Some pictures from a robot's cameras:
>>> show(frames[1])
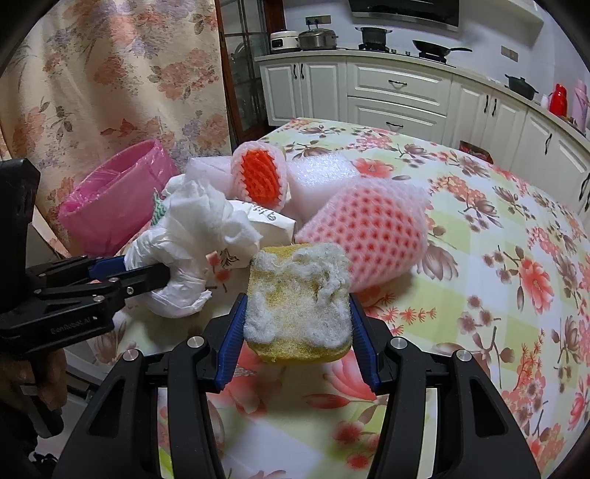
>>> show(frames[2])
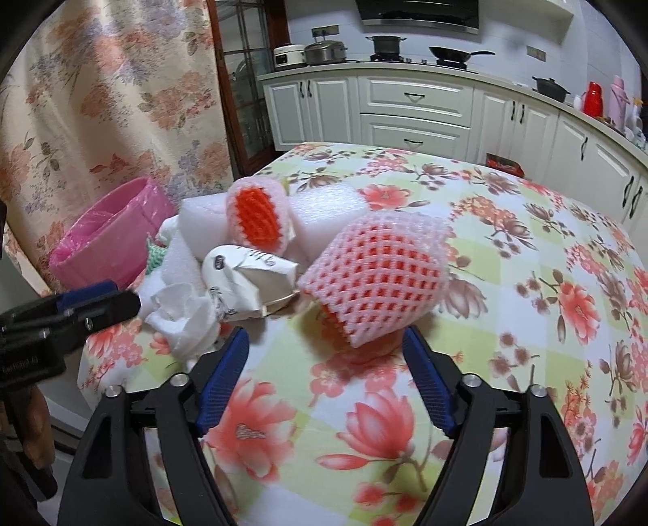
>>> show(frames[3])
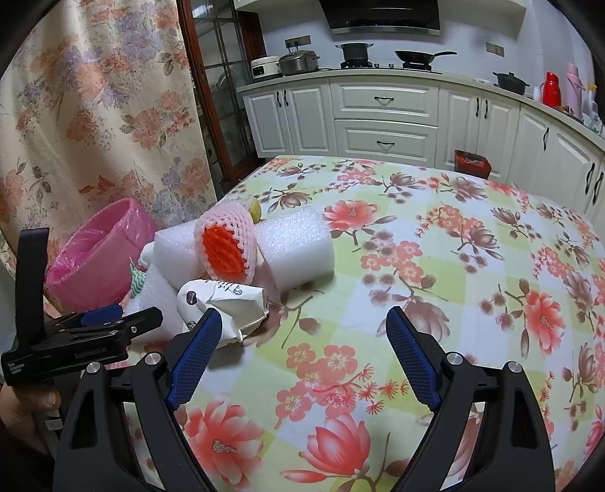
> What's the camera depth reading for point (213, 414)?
153 mm
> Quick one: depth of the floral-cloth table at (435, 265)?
228 mm
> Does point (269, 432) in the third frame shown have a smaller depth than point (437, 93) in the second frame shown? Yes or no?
yes
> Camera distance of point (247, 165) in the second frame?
1885 mm
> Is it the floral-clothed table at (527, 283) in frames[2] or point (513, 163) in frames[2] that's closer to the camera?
the floral-clothed table at (527, 283) in frames[2]
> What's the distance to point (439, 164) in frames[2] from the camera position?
392 mm
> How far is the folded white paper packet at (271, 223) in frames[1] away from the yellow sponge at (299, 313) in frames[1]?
112 mm
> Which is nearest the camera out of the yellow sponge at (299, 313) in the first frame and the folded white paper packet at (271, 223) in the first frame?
the yellow sponge
